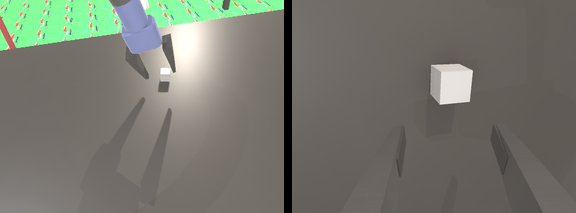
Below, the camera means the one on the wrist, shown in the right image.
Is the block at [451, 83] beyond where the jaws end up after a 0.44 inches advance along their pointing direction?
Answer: Yes
